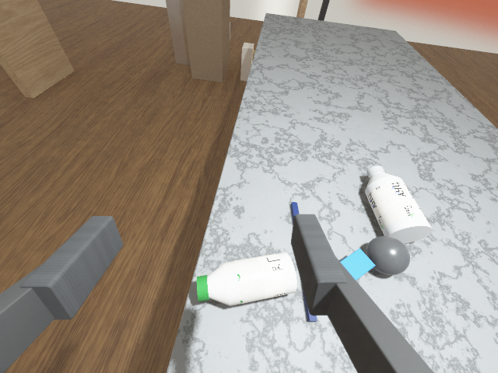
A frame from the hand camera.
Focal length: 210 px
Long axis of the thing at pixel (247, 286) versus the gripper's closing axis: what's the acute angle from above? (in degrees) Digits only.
11
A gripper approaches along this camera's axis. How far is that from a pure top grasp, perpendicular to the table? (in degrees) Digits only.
39
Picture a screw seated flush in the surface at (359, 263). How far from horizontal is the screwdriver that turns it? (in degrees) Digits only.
90
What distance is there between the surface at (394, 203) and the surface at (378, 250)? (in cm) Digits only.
9.3
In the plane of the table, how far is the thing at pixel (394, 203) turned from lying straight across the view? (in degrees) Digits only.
89
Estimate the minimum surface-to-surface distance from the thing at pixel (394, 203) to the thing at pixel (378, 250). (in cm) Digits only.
0.7
